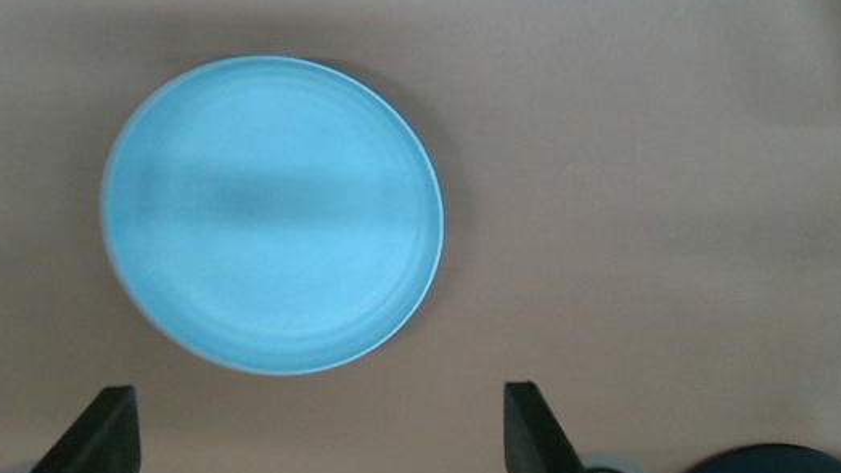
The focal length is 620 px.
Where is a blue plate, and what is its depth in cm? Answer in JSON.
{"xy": [272, 201], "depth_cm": 38.1}
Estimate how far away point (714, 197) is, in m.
0.369
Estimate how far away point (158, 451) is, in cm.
43.9
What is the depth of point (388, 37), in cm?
35.2
